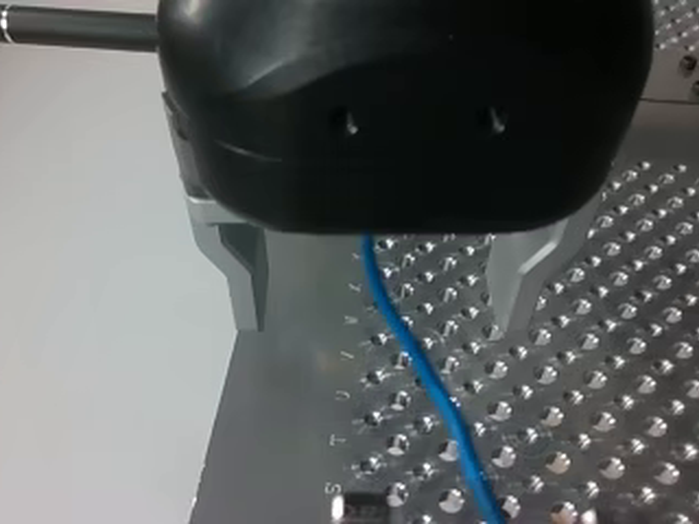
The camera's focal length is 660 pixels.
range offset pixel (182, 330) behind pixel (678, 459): 5.5 cm
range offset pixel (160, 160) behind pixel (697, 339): 11.8 cm
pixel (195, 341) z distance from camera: 30.4 cm
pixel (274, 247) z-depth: 32.9 cm
